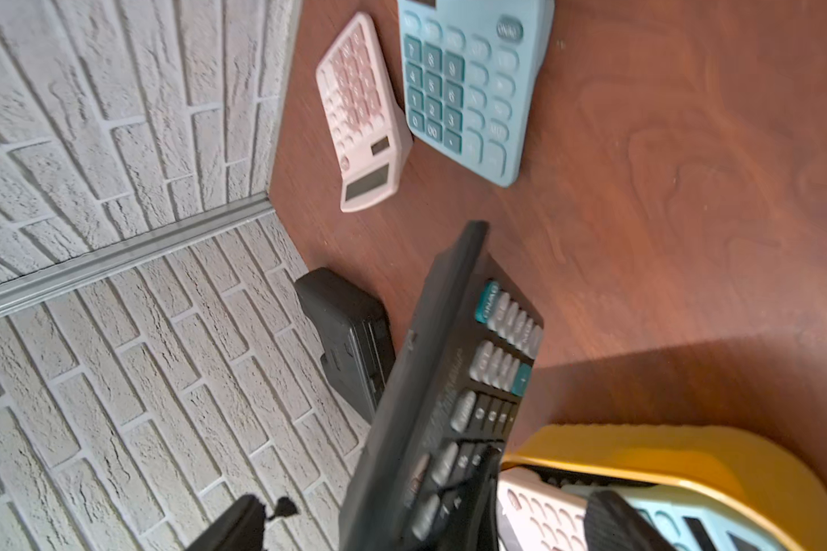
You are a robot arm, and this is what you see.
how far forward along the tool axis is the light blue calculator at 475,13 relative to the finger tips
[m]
It's 0.210 meters.
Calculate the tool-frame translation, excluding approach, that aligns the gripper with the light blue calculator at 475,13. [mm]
Go 26 millimeters right and 128 millimeters up.
